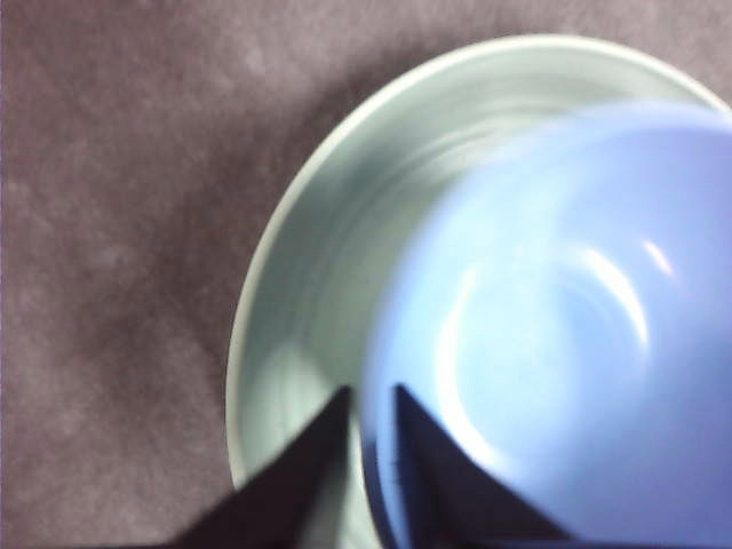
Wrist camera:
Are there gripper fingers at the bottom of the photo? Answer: Yes, dark ones
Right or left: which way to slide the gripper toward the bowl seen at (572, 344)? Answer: Right
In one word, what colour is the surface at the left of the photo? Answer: Brown
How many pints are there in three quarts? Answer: There are six pints in three quarts.
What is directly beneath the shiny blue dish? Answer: A pale green round dish
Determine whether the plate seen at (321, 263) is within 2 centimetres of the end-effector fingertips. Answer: No
